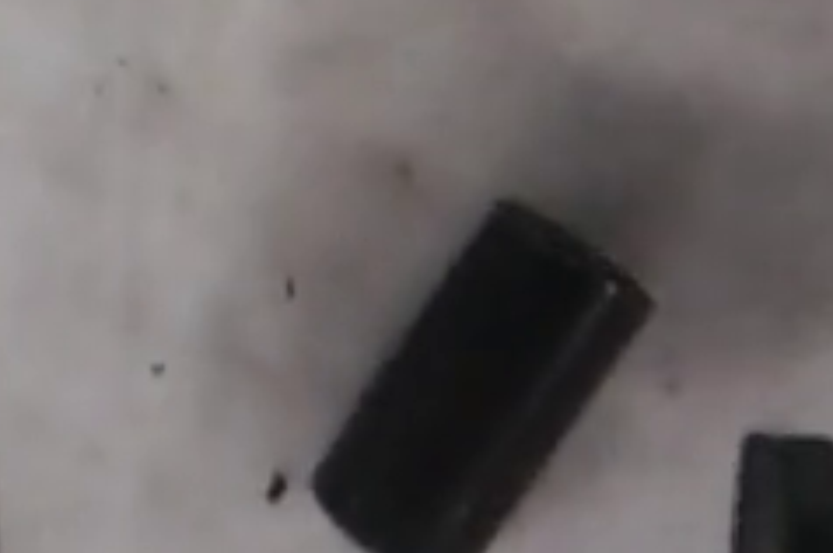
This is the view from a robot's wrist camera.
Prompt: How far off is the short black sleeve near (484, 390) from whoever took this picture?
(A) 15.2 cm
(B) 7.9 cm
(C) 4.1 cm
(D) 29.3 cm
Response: (A)

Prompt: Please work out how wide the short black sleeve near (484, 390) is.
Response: 1.7 cm

